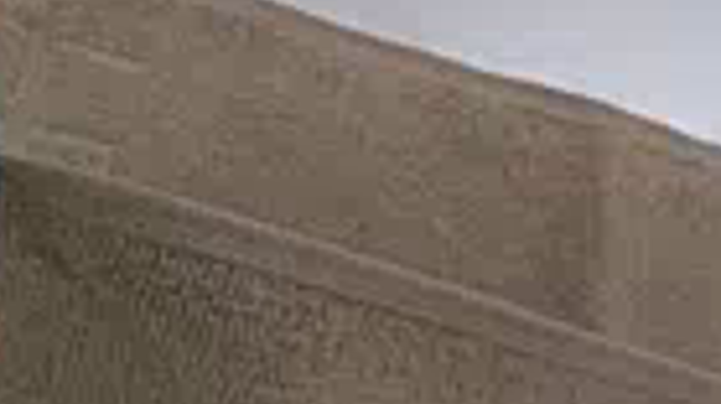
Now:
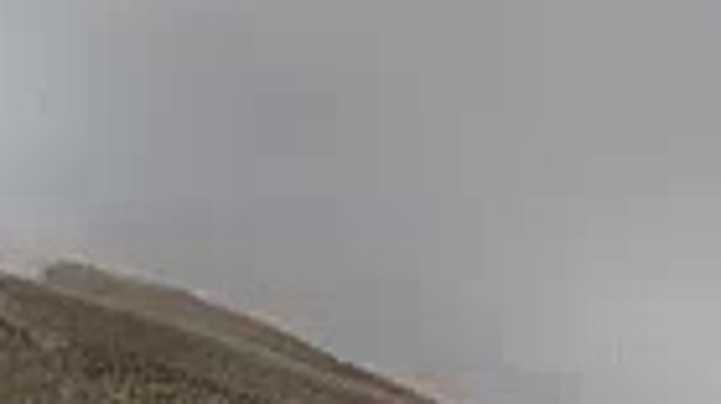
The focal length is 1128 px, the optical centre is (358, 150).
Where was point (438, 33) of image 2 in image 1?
out of view
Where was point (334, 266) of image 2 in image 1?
out of view
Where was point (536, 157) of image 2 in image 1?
out of view
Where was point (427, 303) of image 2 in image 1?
out of view
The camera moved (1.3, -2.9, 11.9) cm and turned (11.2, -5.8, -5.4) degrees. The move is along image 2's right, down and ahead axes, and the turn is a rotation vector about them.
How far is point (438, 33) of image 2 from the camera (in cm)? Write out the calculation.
In image 1: out of view, so can't triangulate
Depth by eye ≈ 32.9 cm
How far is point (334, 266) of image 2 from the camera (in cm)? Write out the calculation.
In image 1: out of view, so can't triangulate
Depth by eye ≈ 27.1 cm
